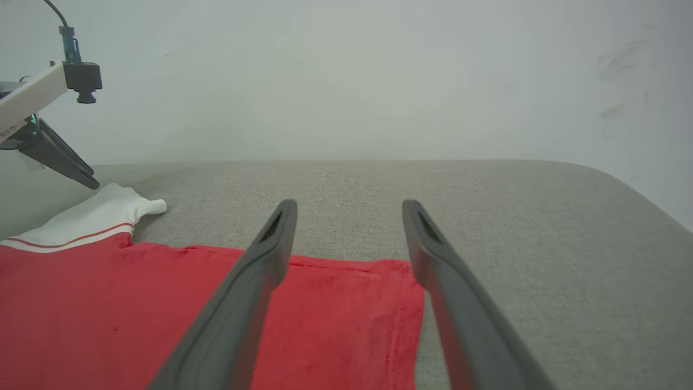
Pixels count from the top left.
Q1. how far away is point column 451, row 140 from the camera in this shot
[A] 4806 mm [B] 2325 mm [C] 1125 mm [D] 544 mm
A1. D

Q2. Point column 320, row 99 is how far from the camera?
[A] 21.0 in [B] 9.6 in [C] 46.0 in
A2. A

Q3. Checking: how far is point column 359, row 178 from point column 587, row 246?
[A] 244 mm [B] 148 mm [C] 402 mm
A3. A

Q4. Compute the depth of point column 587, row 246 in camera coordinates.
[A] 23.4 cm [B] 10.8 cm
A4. A

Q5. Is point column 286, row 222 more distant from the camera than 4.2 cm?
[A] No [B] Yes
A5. B

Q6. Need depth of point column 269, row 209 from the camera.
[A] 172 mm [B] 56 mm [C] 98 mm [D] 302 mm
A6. D

